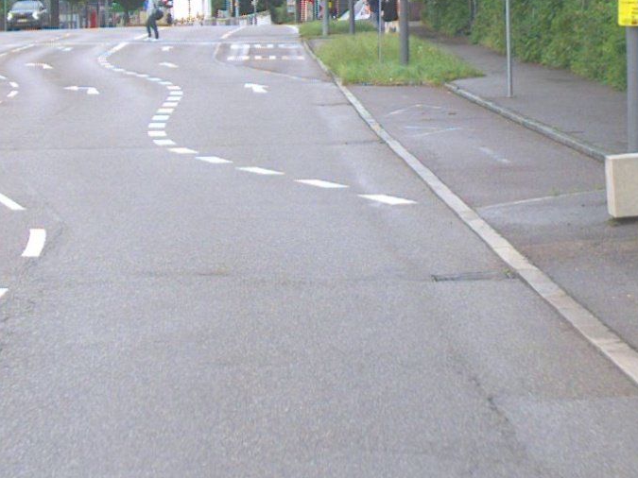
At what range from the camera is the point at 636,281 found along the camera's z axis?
61.7 feet

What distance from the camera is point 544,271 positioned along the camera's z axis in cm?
2043

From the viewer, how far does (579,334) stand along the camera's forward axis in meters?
16.2

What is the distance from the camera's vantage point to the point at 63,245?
2278cm

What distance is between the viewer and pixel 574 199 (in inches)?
1034

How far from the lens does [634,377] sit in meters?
14.4
